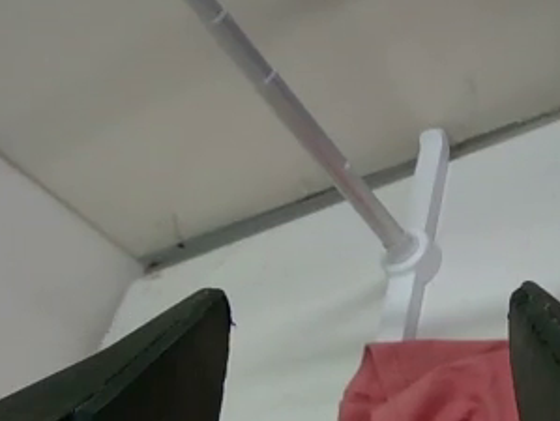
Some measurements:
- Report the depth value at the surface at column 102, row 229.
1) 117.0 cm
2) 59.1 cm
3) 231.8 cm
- 1
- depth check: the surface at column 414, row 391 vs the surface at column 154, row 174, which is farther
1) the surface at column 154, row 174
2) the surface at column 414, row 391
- 1
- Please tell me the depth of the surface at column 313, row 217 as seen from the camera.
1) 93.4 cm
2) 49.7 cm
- 1
